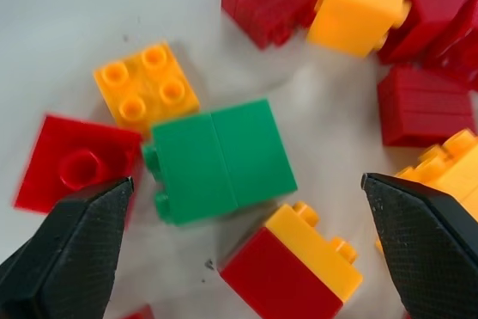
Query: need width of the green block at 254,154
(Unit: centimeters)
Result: 2.0
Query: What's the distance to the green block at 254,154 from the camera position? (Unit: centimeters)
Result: 11.1
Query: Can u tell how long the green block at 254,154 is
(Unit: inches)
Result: 1.3
